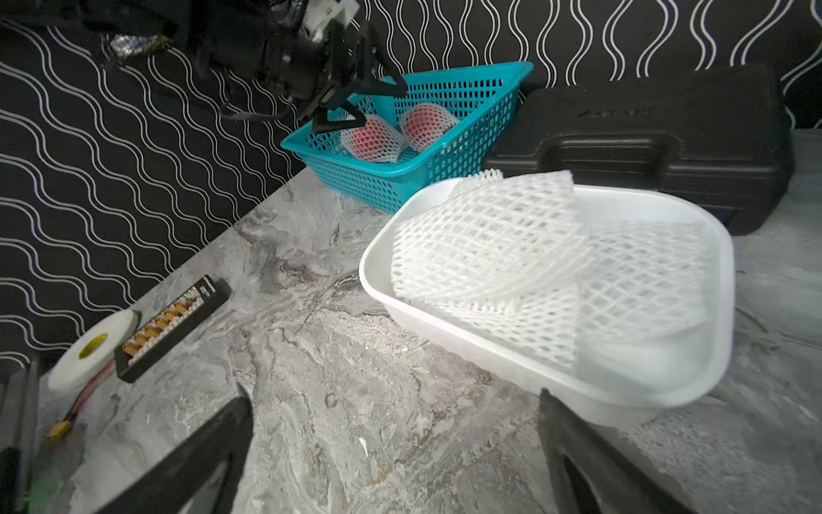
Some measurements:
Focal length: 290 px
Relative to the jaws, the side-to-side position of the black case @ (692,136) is 0.244 m right.
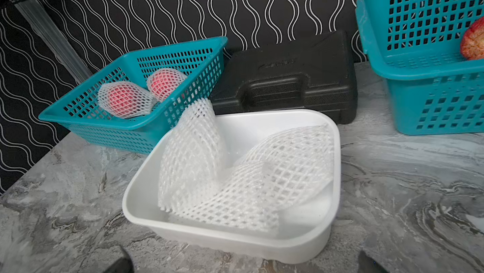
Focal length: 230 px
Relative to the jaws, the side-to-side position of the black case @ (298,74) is 0.076 m right.
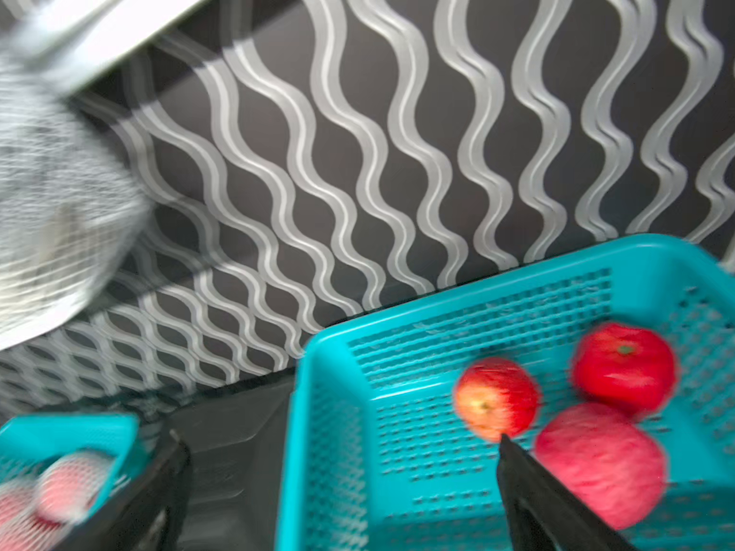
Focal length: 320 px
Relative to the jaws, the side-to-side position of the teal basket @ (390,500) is 0.042 m right.
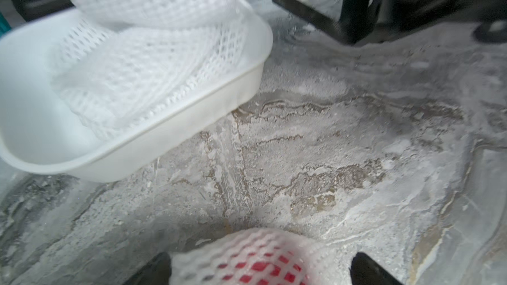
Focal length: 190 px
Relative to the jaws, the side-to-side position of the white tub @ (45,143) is 0.192 m left.
